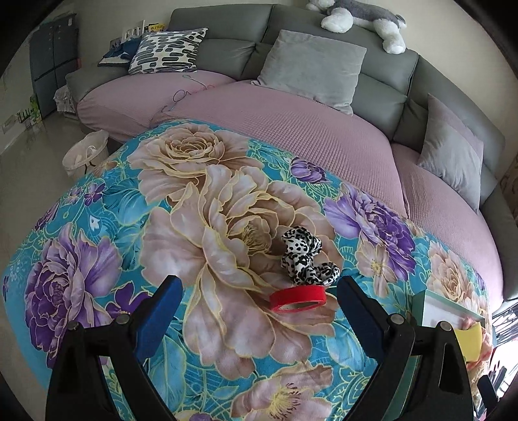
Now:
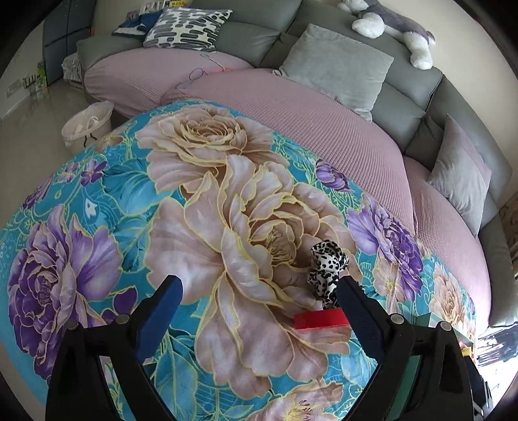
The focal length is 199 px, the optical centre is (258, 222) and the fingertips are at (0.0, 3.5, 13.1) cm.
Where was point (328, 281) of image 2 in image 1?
[294, 261]
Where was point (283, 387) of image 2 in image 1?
[267, 369]
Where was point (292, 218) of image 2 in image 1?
[267, 212]
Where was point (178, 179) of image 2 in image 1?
[164, 191]
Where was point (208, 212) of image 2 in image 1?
[191, 215]
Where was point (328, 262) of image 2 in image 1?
[295, 244]
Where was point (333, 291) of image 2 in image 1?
[301, 271]
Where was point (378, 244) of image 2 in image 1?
[360, 227]
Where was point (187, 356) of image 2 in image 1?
[177, 338]
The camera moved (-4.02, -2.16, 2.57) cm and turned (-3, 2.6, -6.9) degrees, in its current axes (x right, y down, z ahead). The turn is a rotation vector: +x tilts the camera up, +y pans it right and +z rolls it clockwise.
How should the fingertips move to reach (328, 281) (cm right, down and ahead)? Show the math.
Same point in image 1: (294, 261)
Lens distortion: too large to triangulate
Depth ≈ 16.7 cm
Right of the camera ≈ 6.3 cm
Down from the camera ≈ 5.3 cm
From the fingertips = (right, down, depth) − fingertips = (6.3, 5.3, 16.7) − (0.0, 3.5, 13.1) = (6.3, 1.8, 3.6) cm
Between the fingers? no
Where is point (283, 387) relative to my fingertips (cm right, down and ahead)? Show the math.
Same point in image 1: (267, 369)
Lens distortion: too large to triangulate
Depth ≈ 14.5 cm
Right of the camera ≈ 2.5 cm
Down from the camera ≈ 16.2 cm
From the fingertips = (right, down, depth) − fingertips = (2.5, 16.2, 14.5) − (0.0, 3.5, 13.1) = (2.5, 12.7, 1.4) cm
Between the fingers? no
